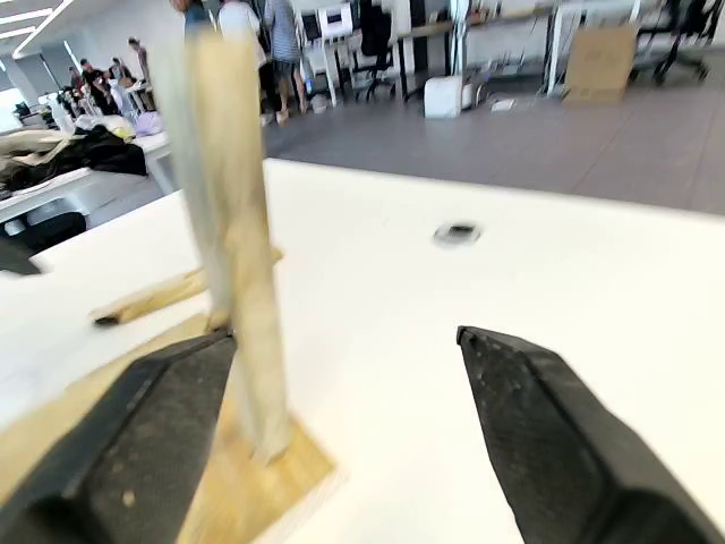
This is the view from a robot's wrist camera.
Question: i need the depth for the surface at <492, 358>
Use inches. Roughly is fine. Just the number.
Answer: 3

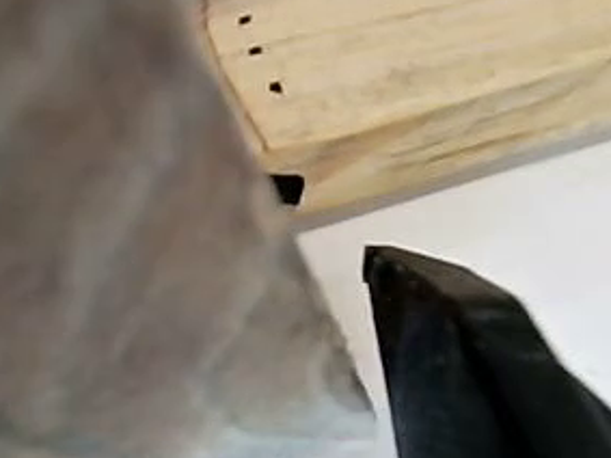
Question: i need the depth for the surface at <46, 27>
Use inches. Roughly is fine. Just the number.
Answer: 2

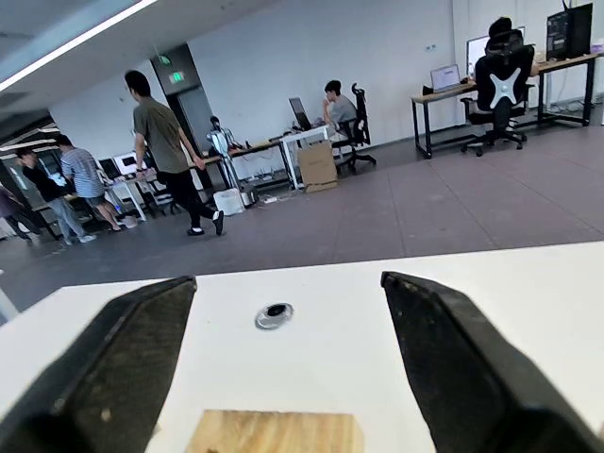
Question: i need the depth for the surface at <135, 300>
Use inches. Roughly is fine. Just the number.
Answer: 3

